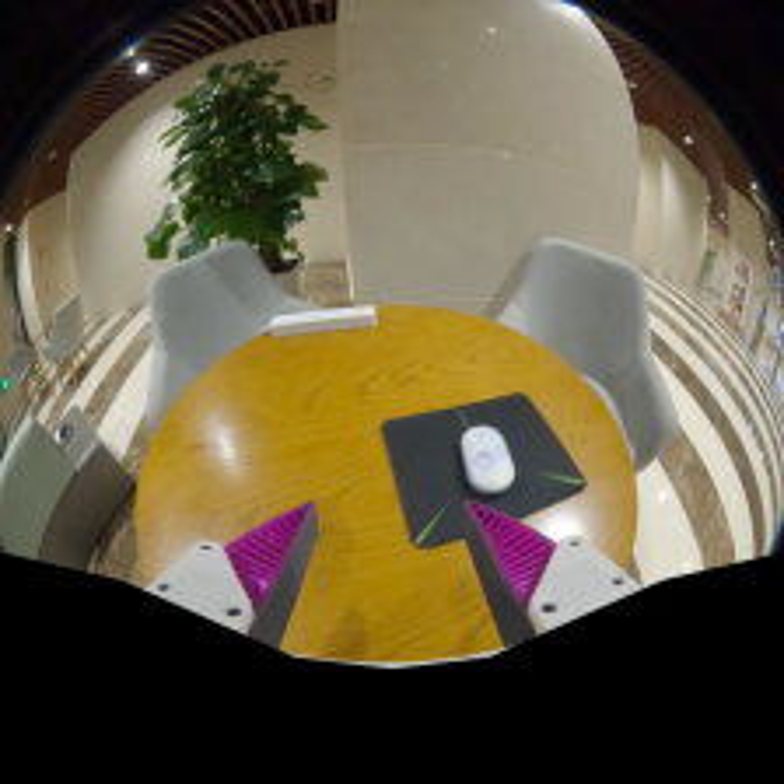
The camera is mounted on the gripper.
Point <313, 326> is 1.6cm above the tabletop.
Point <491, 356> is 0.0cm above the tabletop.
